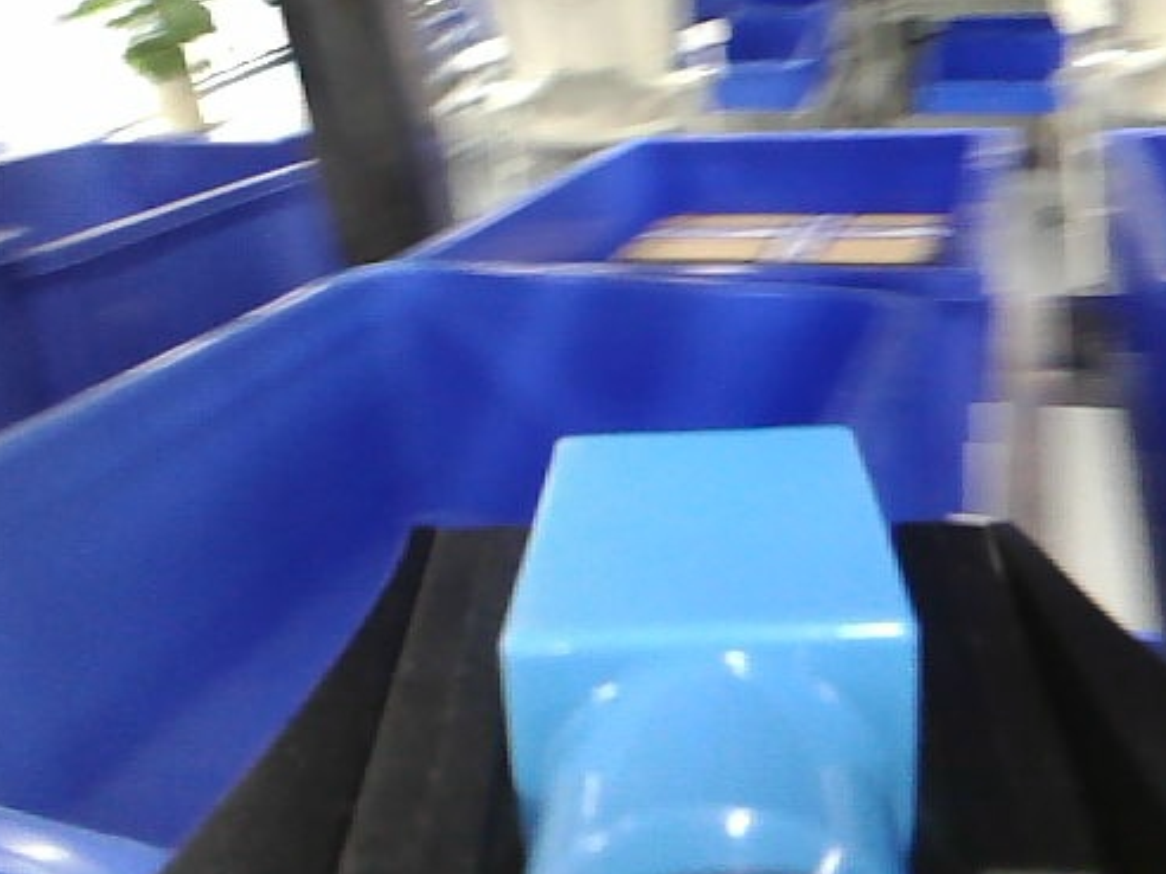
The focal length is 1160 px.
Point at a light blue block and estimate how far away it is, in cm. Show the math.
Pixel: (709, 640)
Opposite edges: (503, 664), (918, 664)
Apparent size = 918 - 503 = 415 px
Actual size ≈ 2.9 cm
Depth = focal length * actual size / apparent size = 1160 * 2.9 / 415 = 8.1 cm
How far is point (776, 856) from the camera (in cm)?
7.3
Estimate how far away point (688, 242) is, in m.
1.00
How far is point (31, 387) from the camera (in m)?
0.71
